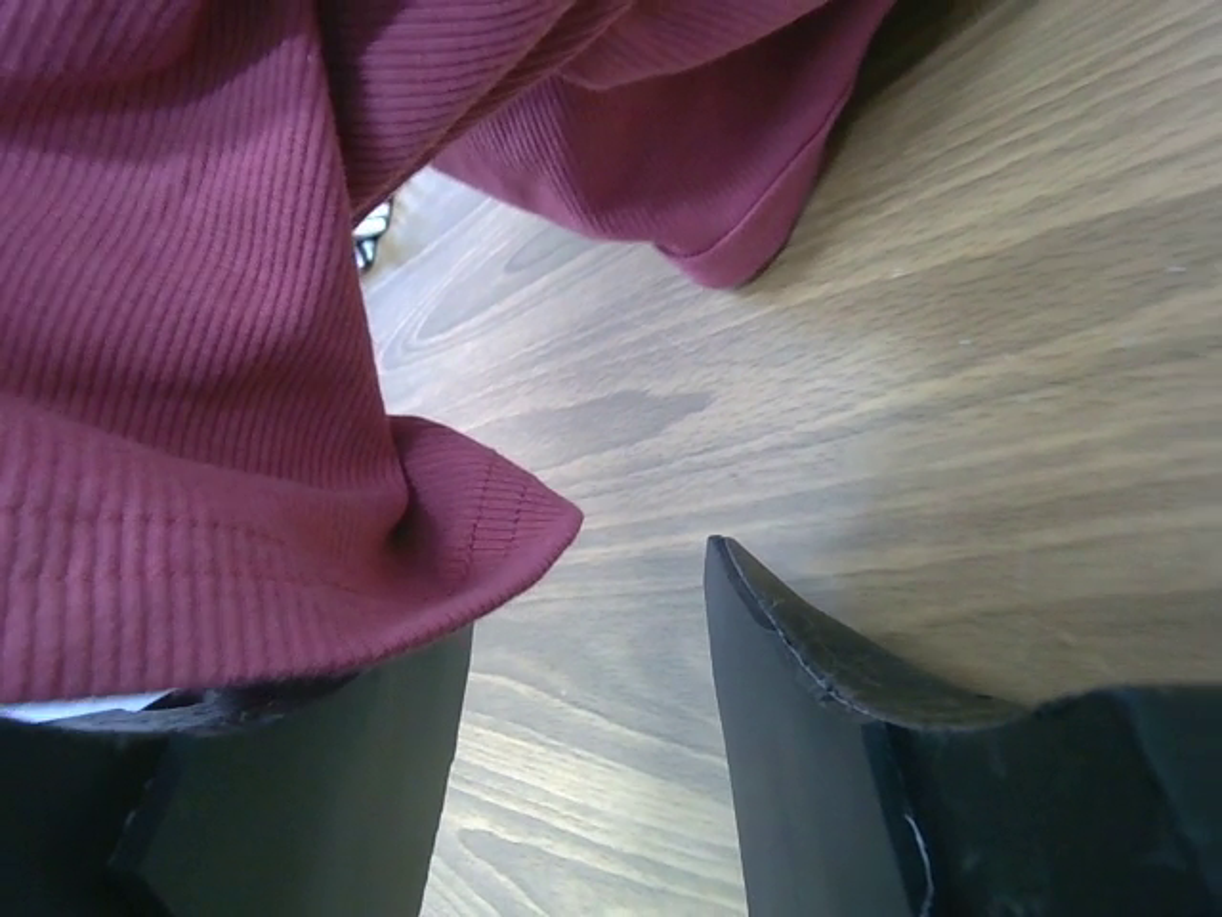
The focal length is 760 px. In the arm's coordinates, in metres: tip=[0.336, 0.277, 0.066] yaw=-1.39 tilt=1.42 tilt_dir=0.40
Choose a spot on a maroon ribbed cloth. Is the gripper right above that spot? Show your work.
Maroon ribbed cloth: pixel (188, 100)
Going straight down, the gripper lands at: (744, 592)
Error right in the picture ≈ 0.051 m (measured in the arm's xy plane; from this camera angle, the point appears left of the landing spot)
Error up in the picture ≈ 0.022 m
Picture right, in the arm's axes = (cos(yaw), sin(yaw)) = (cos(-1.39), sin(-1.39)) = (0.180, -0.984)
Picture up, in the arm's axes = (-sin(yaw), cos(yaw)) = (0.984, 0.180)
Move = error right × picture right + error up × picture up = 0.051 × (0.180, -0.984) + 0.022 × (0.984, 0.180) = (0.031, -0.046) m
Goal = tip + move = (0.336, 0.277) + (0.031, -0.046) = (0.367, 0.231) m
Length of the move = √(0.031² + (-0.046)²) = 0.055 m
Lined up (within 0.02 m)? 0.055 ≥ 0.02, so no
